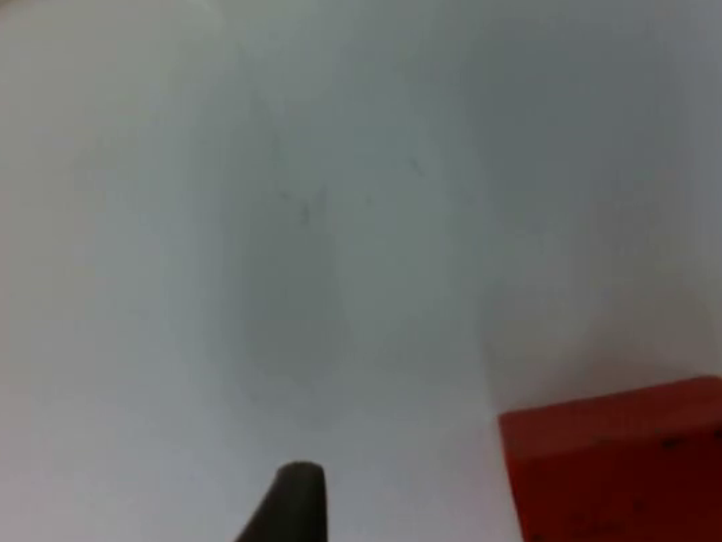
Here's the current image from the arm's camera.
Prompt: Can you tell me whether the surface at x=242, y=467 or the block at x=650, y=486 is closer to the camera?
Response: The block at x=650, y=486 is the nearer one.

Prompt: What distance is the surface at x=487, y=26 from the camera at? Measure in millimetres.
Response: The depth is 203 millimetres.

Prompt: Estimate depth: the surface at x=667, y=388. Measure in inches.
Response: Approximately 7.4 inches.

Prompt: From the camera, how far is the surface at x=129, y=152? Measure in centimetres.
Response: The surface at x=129, y=152 sits about 21.4 centimetres away.

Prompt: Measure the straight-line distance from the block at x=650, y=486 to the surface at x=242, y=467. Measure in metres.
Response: About 0.101 metres apart.

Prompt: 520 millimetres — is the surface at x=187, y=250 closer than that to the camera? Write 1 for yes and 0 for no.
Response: 1

